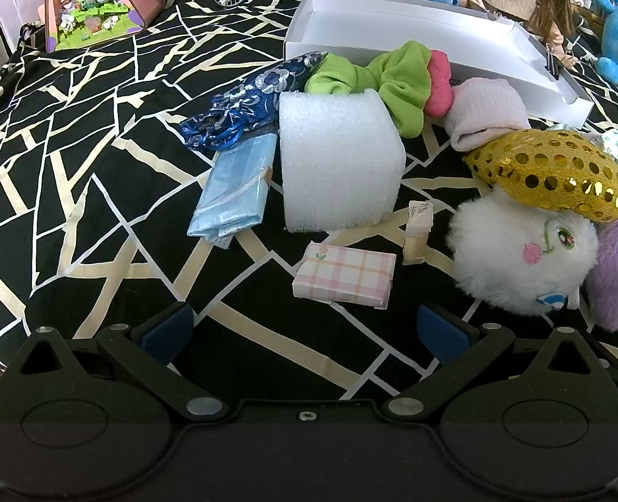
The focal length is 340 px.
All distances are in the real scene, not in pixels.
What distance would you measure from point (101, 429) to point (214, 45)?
0.368 metres

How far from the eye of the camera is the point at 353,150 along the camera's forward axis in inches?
5.83

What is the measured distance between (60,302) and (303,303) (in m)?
0.132

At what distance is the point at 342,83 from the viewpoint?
198mm

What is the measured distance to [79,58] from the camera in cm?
32.9

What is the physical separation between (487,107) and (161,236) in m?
0.212

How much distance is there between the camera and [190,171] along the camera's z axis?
0.200 m

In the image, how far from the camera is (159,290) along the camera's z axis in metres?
0.159

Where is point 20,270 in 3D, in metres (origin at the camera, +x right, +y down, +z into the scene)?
(-0.179, 0.017, 0.157)

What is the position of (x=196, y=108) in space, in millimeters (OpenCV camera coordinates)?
(-89, -110, 242)

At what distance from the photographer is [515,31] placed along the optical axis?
34.0cm

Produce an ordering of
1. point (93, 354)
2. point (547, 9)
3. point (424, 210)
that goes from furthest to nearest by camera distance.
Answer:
point (547, 9)
point (424, 210)
point (93, 354)

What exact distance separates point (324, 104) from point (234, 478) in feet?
0.531

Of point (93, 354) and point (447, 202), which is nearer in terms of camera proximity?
point (93, 354)

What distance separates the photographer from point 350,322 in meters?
0.150

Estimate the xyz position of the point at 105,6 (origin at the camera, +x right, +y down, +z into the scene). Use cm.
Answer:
(-29.1, -33.8, 32.8)

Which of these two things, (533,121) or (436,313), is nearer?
(436,313)

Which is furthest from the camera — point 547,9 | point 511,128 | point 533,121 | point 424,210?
point 547,9

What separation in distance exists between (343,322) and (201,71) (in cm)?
26.0

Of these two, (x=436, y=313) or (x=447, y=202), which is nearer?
(x=436, y=313)

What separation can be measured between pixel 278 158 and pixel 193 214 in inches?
2.61

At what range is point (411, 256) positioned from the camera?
159 millimetres

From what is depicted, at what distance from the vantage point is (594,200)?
0.107m
